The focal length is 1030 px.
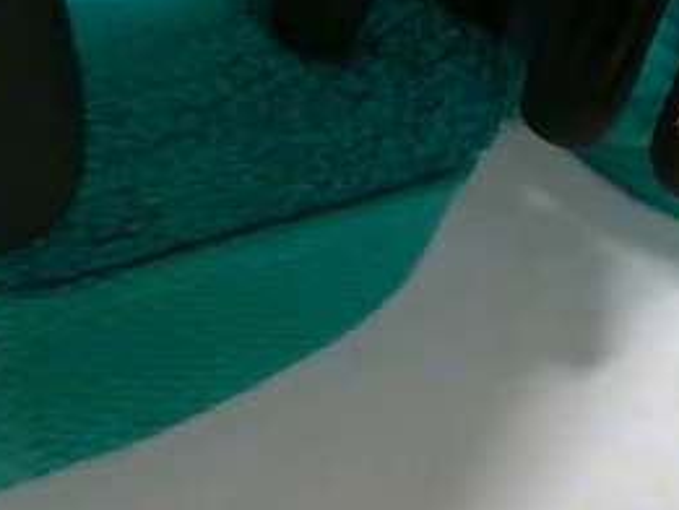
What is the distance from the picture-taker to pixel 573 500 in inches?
5.38

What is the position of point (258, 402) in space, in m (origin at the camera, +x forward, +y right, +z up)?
(0.132, -0.010, -0.019)

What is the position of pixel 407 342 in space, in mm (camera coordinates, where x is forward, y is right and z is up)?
(145, 10, -12)

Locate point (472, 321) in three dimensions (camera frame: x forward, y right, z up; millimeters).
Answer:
(152, 20, -10)

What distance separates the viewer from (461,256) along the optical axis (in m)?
0.16

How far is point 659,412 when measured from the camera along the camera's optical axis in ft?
0.51

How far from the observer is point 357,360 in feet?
0.46

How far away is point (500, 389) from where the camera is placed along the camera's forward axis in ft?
0.47

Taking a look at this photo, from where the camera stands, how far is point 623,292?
170 millimetres

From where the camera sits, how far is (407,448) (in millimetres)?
132

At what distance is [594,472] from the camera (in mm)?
142

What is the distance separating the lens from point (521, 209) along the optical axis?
6.84 inches
